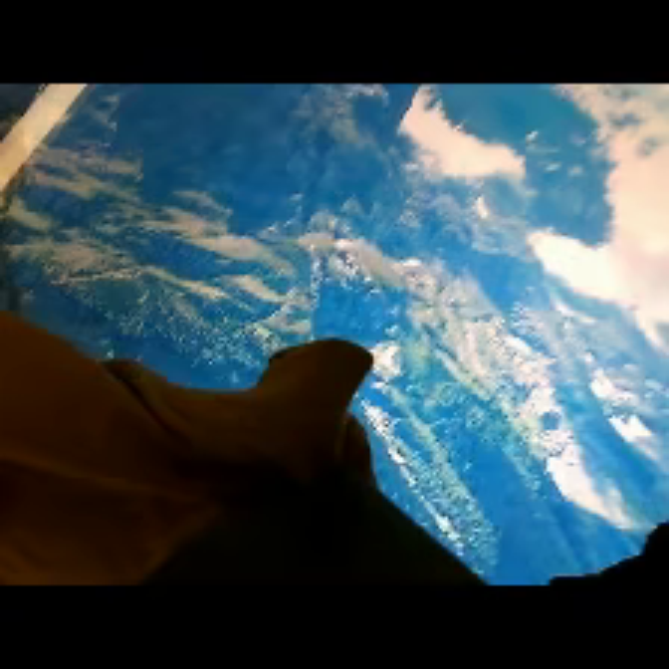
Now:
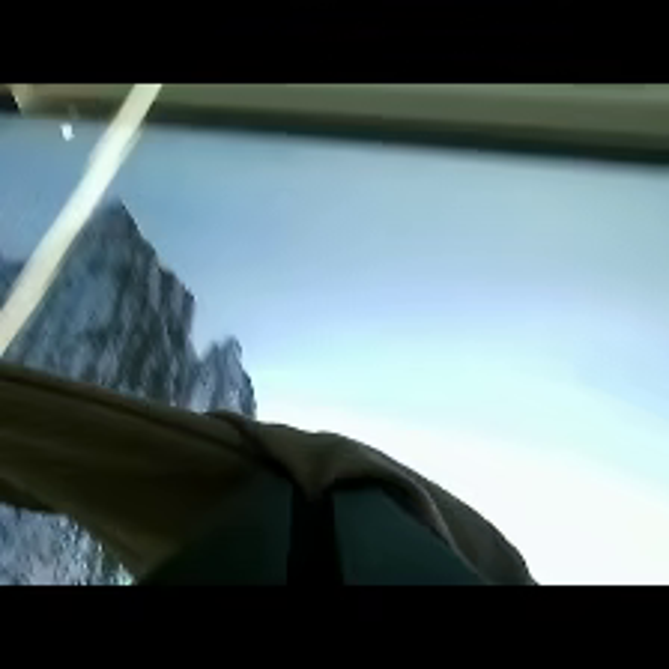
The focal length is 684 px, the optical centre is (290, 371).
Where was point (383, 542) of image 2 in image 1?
on the gripper
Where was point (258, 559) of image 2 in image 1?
on the gripper
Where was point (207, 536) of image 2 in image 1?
on the gripper
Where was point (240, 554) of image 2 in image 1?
on the gripper
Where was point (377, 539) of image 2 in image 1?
on the gripper
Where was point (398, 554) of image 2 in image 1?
on the gripper
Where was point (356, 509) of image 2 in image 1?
on the gripper
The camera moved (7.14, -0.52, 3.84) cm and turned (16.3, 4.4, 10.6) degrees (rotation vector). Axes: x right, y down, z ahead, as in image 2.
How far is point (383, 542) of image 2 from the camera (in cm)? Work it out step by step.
Same point in image 1: it moves with the camera, so can't triangulate
Depth ≈ 11.9 cm
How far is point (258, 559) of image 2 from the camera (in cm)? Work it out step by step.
Same point in image 1: it moves with the camera, so can't triangulate
Depth ≈ 11.4 cm
